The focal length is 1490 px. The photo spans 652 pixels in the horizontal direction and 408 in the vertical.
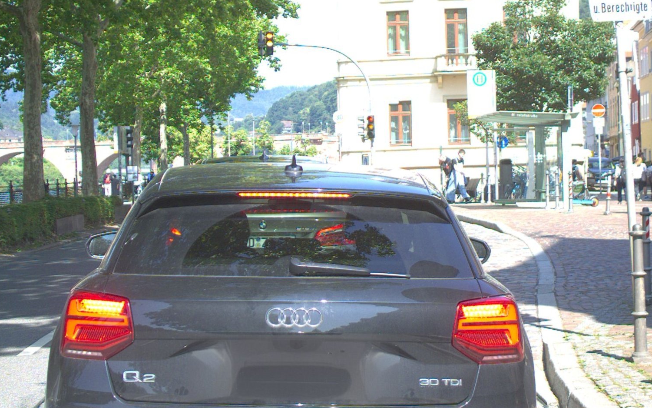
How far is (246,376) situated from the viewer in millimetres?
4969

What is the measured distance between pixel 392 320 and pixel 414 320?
7 cm

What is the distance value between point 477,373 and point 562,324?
834cm

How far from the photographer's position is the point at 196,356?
5.01 m

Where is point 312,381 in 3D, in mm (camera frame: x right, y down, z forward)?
(-43, 590, 4989)

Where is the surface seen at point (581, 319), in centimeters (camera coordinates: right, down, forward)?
(228, 102, 1327)

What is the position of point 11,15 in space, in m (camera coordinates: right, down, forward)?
(-8.58, -5.12, 40.54)

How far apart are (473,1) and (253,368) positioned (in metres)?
64.5

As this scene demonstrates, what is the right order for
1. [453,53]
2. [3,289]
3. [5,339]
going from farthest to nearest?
1. [453,53]
2. [3,289]
3. [5,339]

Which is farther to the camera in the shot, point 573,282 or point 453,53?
point 453,53

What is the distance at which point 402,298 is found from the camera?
4944mm

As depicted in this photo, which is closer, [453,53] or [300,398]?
[300,398]

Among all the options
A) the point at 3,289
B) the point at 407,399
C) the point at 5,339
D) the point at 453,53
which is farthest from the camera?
the point at 453,53

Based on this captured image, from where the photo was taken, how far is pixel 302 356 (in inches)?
190

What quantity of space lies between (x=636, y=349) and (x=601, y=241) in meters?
13.2

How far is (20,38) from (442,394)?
3694 centimetres

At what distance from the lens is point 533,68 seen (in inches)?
1681

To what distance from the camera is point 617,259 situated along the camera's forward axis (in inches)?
781

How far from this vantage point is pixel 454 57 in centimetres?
6786

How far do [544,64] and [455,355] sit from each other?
38222mm

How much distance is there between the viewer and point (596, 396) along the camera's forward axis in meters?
8.74

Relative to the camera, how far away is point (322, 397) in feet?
16.7

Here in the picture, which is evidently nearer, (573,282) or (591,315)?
(591,315)
